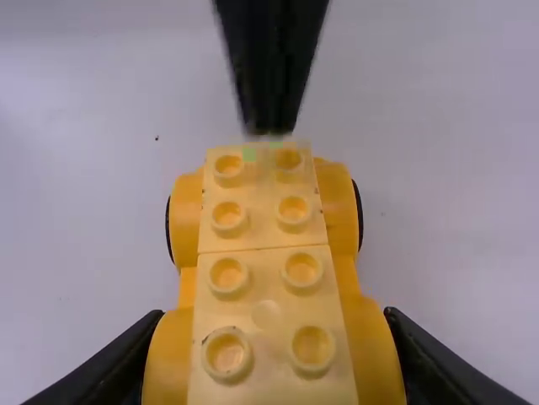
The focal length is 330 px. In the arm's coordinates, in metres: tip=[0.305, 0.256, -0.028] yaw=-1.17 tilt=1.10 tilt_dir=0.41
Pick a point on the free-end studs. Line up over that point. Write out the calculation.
Free-end studs: pixel (229, 216)
Going straight down, the gripper lands at: (272, 327)
Offset right in the image: about -0.010 m
Offset up in the image: about 0.020 m
Image right, in the arm's axes = (cos(yaw), sin(yaw)) = (cos(-1.17), sin(-1.17)) = (0.390, -0.921)
Image up, in the arm's axes = (-sin(yaw), cos(yaw)) = (0.921, 0.390)
Move = offset right * image right + offset up * image up = -0.010 * (0.390, -0.921) + 0.020 * (0.921, 0.390) = (0.015, 0.017) m
New position = tip + move = (0.305, 0.256) + (0.015, 0.017) = (0.320, 0.273) m
Distance to move = sqrt(0.015^2 + 0.017^2) = 0.023 m
Lined up already (within 0.02 m)? 0.023 >= 0.02, so no
